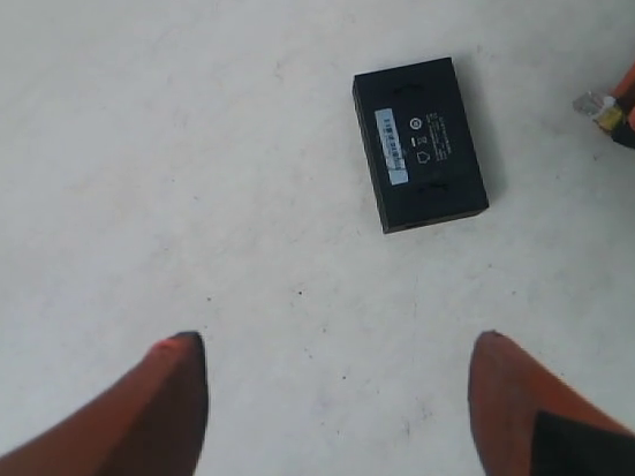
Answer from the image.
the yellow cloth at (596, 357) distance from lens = No yellow cloth in this image.
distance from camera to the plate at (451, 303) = Can't see any plate.
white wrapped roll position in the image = No white wrapped roll in this image.
